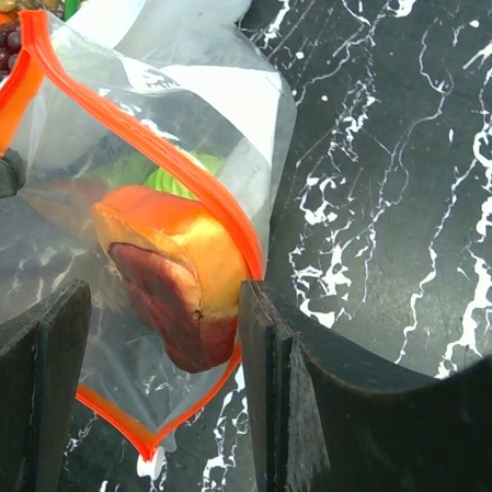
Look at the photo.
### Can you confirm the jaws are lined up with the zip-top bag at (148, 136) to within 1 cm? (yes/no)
No

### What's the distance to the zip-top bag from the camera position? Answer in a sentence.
The estimated depth of the zip-top bag from the camera is 14.5 cm.

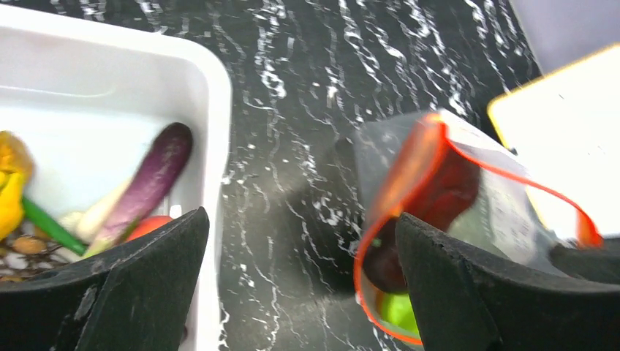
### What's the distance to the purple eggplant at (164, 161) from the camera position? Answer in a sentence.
The estimated depth of the purple eggplant at (164, 161) from the camera is 34.1 cm.

